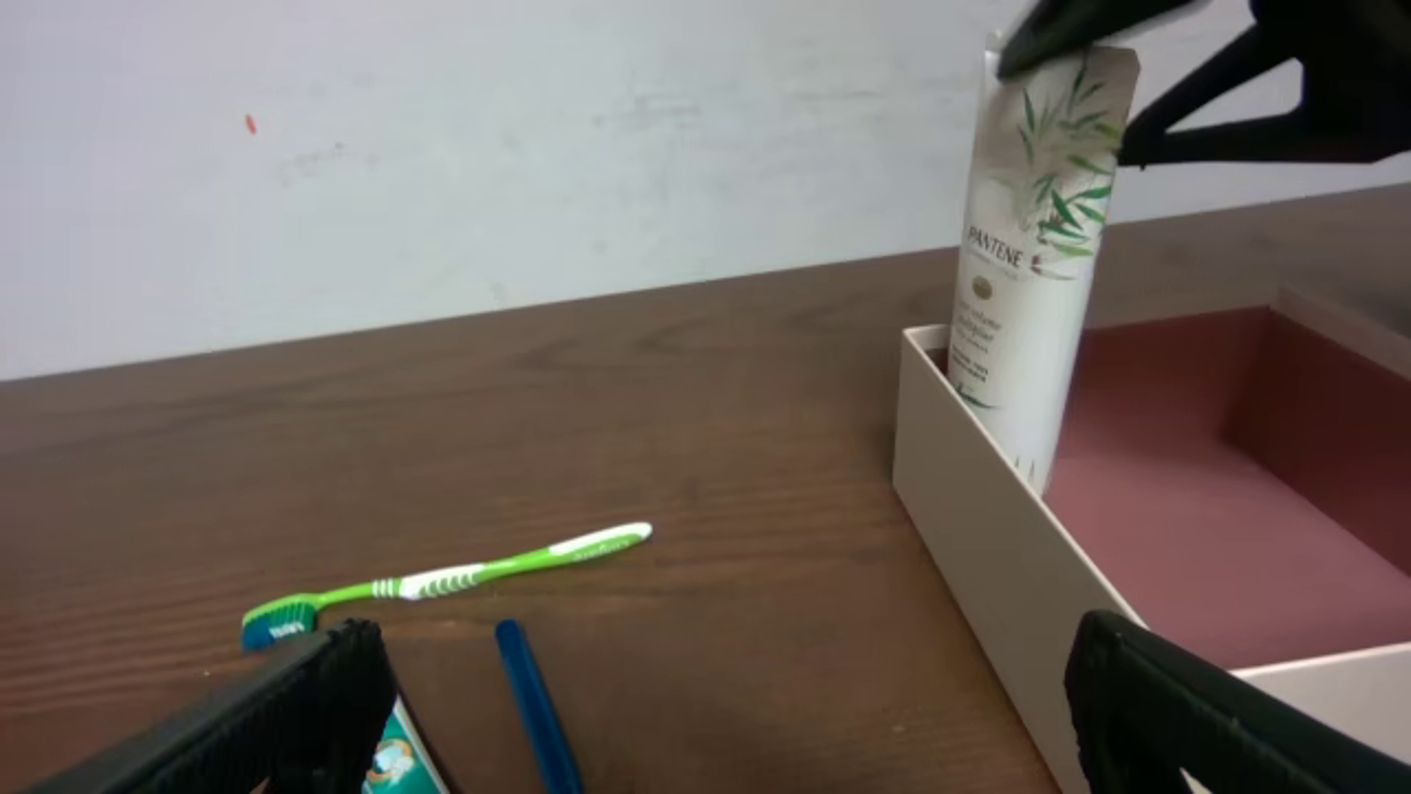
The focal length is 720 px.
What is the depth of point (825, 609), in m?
0.310
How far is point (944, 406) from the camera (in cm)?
28.7
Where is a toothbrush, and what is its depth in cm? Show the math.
Position in the image: (281, 618)
Edge pixels: (242, 631), (638, 523)
Span in pixels = sqrt((638 - 242)**2 + (631 - 523)**2) = 410 px
True span ~ 18.0 cm
Distance from the camera = focal length * true span / span in pixels = 720 * 18.0 / 410 = 31.6 cm
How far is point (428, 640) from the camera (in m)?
0.310
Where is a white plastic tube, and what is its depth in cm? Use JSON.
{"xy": [1050, 122], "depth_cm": 23.2}
